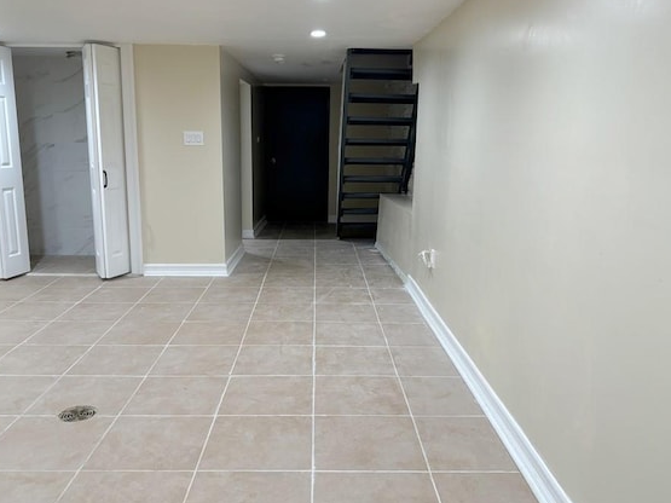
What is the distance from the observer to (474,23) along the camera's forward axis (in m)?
2.86

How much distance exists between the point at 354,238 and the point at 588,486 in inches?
208

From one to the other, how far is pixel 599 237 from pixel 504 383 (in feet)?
3.27

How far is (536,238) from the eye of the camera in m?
2.05

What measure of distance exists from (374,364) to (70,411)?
1622 millimetres

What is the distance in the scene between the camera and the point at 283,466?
2.14 meters

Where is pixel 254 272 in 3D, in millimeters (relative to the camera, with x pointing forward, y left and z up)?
(5135, 801, -207)

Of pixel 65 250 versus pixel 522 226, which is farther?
pixel 65 250

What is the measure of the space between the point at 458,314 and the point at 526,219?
1.08m

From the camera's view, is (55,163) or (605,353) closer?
(605,353)

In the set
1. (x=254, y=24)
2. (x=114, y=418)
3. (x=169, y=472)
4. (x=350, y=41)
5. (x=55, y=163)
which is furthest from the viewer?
(x=55, y=163)

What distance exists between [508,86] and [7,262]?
452 cm

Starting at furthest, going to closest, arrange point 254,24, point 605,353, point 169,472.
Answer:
point 254,24
point 169,472
point 605,353

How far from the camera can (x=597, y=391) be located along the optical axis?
1.60 metres

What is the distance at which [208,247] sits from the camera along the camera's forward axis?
16.1ft

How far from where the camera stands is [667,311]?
1288mm

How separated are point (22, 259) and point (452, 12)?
4.31 meters

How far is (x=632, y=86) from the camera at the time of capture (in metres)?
1.44

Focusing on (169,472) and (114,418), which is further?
(114,418)

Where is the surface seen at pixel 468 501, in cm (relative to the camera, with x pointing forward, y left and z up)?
(195, -48, -91)

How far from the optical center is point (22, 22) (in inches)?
141

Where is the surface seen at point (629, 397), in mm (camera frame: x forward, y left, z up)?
(1444, -787, -390)

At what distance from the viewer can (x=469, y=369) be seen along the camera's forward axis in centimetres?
286
